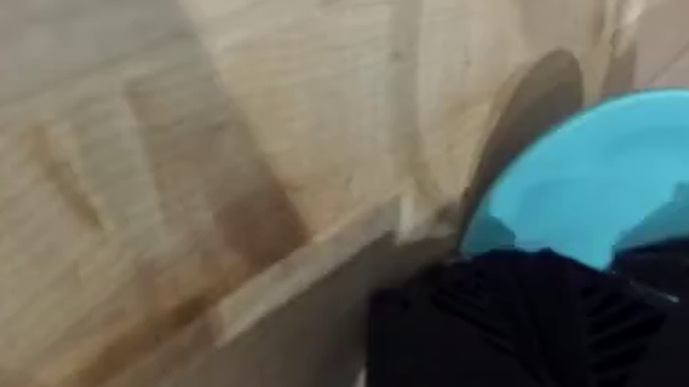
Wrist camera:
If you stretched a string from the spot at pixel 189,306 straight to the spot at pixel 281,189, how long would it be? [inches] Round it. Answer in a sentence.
The real-world distance between the spot at pixel 189,306 and the spot at pixel 281,189 is approximately 1 inch.

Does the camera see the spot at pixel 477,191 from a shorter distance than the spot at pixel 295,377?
No.

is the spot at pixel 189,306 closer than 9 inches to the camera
Yes.

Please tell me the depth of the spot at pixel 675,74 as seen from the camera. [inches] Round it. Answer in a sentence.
Relative to the camera, the spot at pixel 675,74 sits at a depth of 14 inches.

